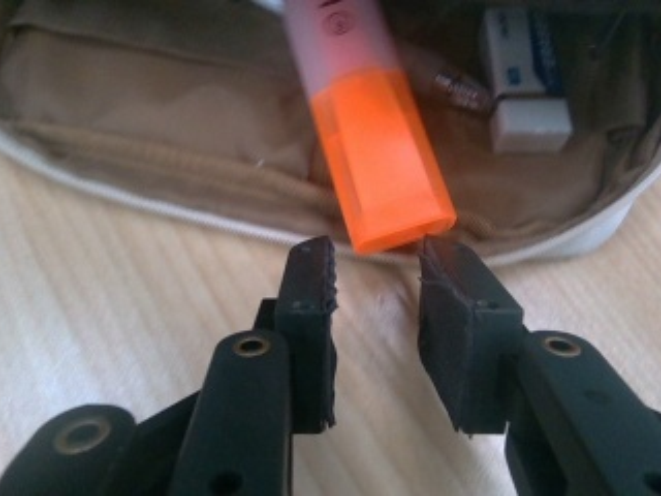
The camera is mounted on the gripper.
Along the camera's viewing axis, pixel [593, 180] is 4.7 in out.
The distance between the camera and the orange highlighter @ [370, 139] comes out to 4.4 in.
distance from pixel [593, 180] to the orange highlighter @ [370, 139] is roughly 2.4 in
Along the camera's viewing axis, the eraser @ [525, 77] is 4.8 in out.
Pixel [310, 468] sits 4.3 in from the camera.
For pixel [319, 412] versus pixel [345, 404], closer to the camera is pixel [319, 412].
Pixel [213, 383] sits 2.4 in from the camera.
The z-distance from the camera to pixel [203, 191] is 5.3 in.
